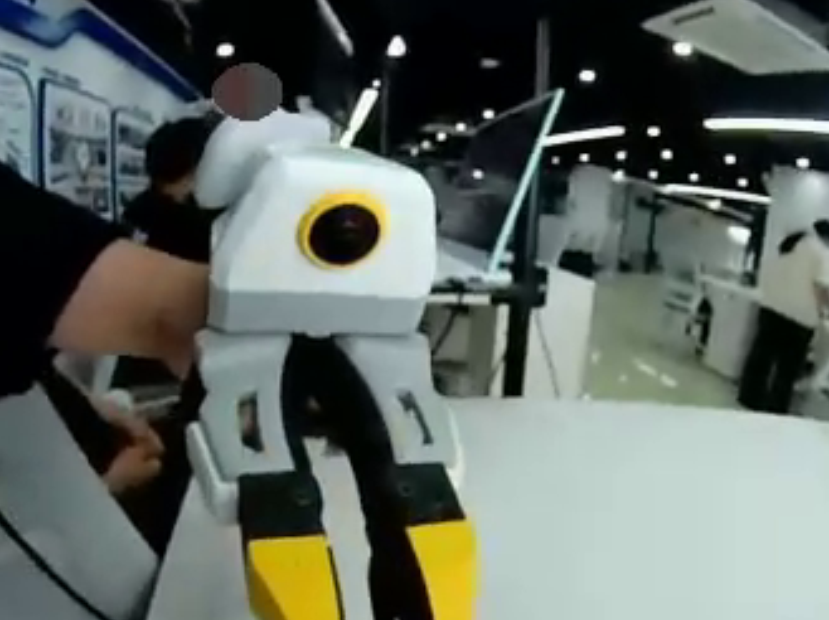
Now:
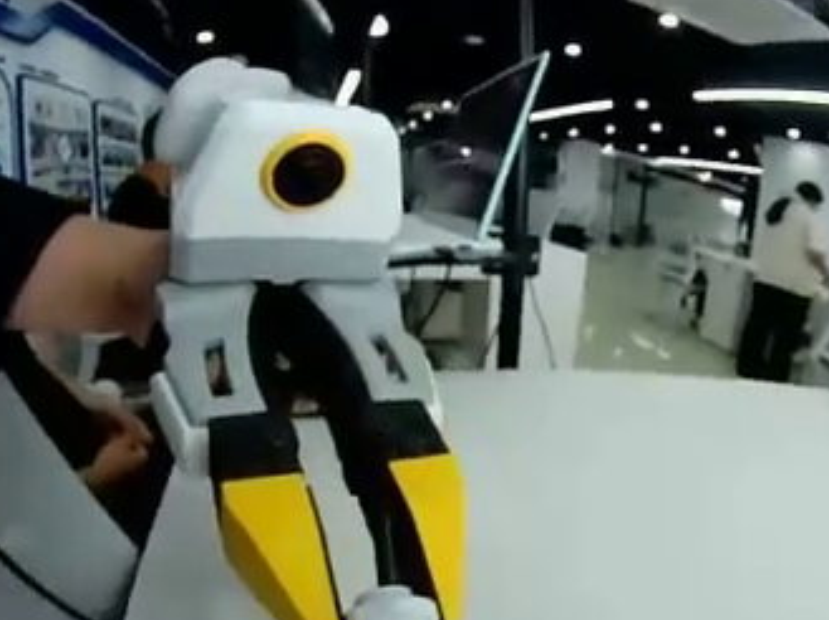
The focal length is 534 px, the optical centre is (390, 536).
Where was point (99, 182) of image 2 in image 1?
[115, 191]
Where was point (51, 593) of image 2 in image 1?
[78, 594]
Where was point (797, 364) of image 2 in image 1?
[799, 393]
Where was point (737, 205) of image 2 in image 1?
[744, 233]
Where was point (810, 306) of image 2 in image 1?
[813, 336]
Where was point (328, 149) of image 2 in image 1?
[365, 211]
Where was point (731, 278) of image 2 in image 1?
[736, 307]
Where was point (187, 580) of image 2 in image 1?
[205, 589]
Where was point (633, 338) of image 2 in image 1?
[637, 365]
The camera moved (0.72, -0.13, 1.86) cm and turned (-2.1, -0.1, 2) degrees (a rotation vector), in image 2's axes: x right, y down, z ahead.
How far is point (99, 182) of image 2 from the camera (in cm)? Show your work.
In image 1: (115, 191)
Lens distortion: too large to triangulate
Depth: about 236.7 cm
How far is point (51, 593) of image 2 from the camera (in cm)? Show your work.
In image 1: (78, 594)
Lens distortion: too large to triangulate
Depth: about 24.3 cm
